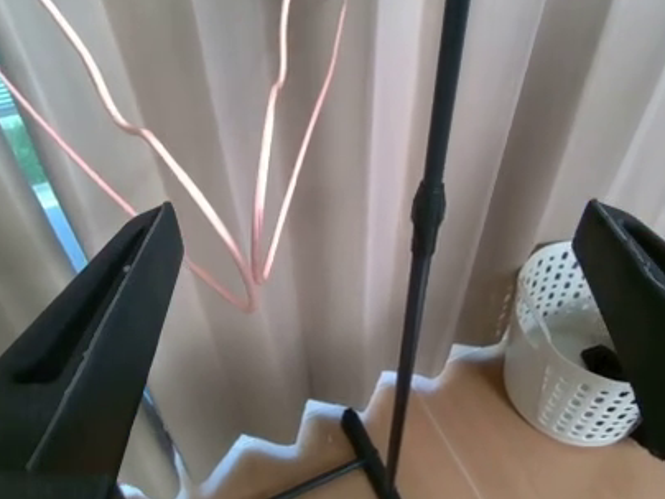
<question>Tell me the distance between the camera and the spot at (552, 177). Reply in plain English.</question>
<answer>That's 97.8 cm.</answer>
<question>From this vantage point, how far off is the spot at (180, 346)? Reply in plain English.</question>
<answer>Roughly 86.8 cm from the viewpoint.</answer>
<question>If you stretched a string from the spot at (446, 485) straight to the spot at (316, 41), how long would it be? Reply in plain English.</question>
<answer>96.8 cm or so.</answer>
